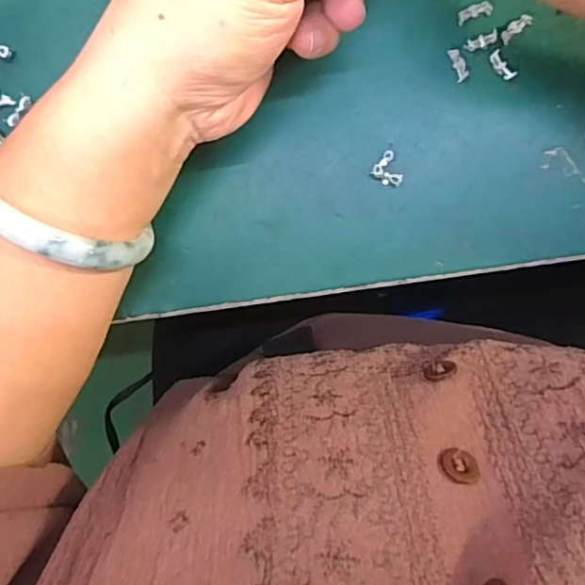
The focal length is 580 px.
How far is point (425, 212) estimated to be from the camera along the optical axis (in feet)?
0.813

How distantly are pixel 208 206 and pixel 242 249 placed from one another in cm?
2.4

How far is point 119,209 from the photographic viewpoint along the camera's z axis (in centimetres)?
19.8

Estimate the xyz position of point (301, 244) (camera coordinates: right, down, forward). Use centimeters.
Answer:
(0.4, -2.1, 25.1)

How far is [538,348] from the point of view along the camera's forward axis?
0.785ft

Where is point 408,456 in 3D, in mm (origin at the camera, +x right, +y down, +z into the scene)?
(38, 53, 193)

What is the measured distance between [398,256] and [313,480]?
4.20 inches

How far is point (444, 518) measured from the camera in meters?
0.184

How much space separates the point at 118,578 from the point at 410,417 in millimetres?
105

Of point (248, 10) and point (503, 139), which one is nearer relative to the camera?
point (248, 10)

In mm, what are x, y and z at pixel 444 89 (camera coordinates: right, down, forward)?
(63, -85, 242)

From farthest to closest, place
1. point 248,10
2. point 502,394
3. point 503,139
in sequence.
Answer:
point 503,139 > point 502,394 > point 248,10

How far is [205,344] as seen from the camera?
459 mm

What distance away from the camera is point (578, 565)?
161 mm

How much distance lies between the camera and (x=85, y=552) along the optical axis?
0.192m

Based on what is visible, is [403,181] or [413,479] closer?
[413,479]

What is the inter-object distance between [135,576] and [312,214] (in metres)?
0.151

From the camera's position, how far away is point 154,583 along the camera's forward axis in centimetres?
16.9

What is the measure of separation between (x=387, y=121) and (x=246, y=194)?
0.067m

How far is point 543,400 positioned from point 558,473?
0.029 meters

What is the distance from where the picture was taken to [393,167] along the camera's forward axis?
0.803ft

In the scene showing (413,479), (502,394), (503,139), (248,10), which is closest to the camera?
(248,10)

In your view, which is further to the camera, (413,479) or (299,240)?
(299,240)
